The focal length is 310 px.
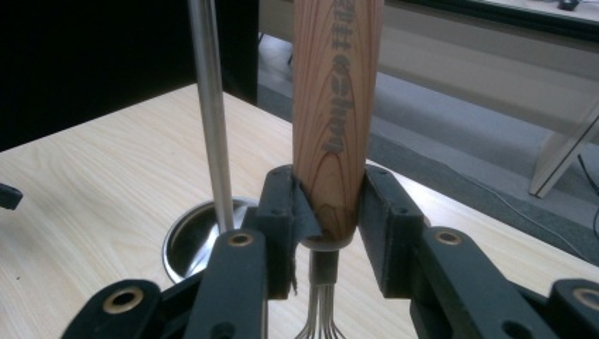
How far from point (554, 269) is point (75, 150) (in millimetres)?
693

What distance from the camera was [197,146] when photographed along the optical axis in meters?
0.510

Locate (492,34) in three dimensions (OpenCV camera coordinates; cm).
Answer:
(79.6, -55.4, 125.5)

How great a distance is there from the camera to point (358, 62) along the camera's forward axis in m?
0.084

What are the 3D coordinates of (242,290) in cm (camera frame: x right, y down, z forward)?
(-1.0, 2.2, 5.5)

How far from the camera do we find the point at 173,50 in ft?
3.281

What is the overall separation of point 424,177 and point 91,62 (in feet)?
4.705

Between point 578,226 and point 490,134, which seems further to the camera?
point 490,134

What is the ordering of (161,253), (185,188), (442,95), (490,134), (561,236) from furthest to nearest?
(442,95) > (490,134) > (561,236) > (185,188) > (161,253)

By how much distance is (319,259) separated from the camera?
104 millimetres

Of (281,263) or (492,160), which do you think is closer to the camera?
(281,263)

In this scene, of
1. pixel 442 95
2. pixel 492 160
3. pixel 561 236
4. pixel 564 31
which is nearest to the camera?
pixel 564 31

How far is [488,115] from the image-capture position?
6.852 feet

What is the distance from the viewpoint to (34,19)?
2.383 feet

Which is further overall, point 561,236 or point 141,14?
point 561,236

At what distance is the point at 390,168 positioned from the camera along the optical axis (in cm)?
157.2

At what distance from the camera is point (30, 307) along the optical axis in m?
0.299

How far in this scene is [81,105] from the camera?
88.9 cm

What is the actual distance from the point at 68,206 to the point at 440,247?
1.531ft

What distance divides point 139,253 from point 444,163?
1613 millimetres

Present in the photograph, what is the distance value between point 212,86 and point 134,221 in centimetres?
23.8

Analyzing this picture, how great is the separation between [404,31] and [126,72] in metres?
1.202

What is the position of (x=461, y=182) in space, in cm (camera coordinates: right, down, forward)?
(81.2, 6.9, 153.2)
